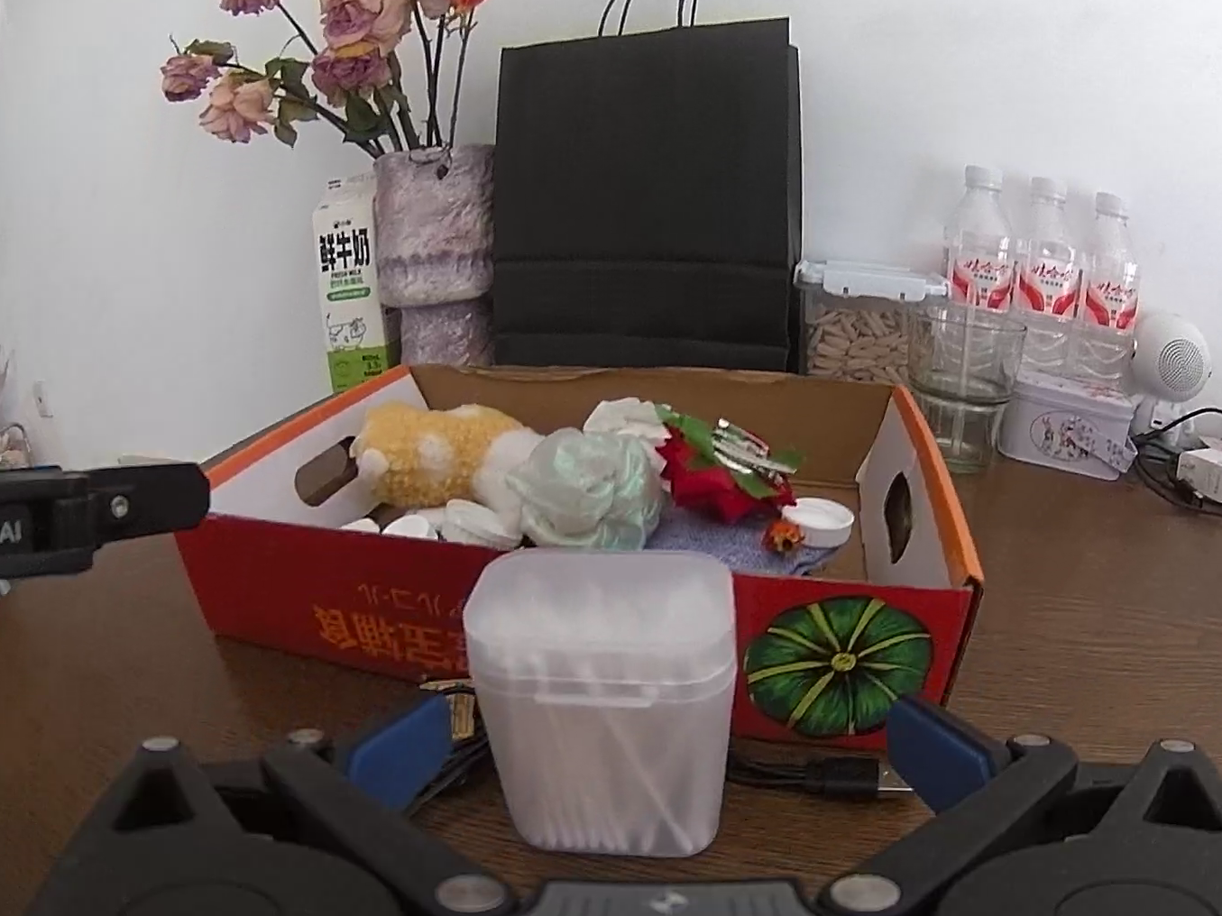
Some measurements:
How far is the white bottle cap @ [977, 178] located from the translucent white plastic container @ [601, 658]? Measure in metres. It's about 0.528 metres.
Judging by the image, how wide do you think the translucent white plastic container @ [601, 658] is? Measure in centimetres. About 6.2 centimetres across.
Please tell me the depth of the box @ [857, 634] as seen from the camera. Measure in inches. I'd say 7.7 inches.
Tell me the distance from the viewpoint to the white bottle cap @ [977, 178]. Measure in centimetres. The depth is 46.1 centimetres.
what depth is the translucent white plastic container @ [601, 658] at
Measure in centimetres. The depth is 15.0 centimetres.
